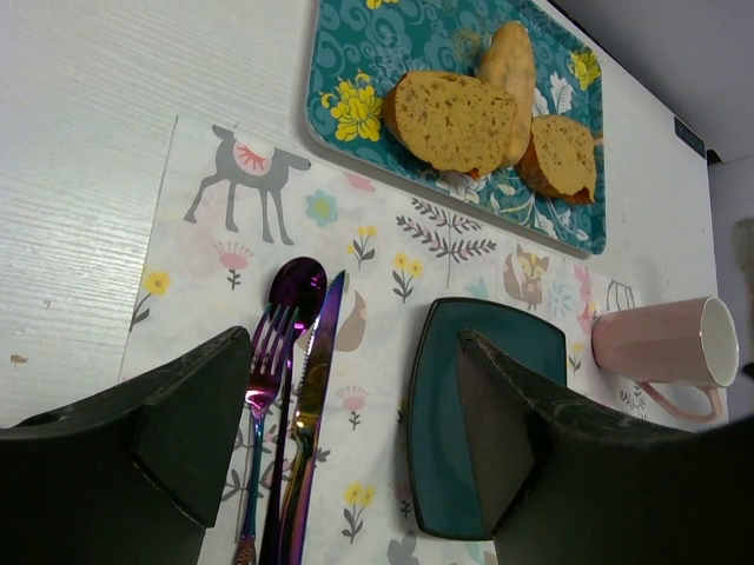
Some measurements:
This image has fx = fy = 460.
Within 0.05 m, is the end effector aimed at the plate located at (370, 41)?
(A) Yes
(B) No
A
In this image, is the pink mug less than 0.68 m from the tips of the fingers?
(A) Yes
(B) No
A
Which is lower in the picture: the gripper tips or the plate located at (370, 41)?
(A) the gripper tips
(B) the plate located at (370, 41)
A
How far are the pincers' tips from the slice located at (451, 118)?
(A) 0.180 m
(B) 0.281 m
B
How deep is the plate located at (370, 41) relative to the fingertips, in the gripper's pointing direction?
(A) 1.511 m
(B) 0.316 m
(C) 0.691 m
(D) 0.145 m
B
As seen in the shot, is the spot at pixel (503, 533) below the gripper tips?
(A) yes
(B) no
A
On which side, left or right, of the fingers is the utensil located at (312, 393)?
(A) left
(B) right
A
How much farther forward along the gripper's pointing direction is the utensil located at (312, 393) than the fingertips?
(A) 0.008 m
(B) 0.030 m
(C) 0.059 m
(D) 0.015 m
C
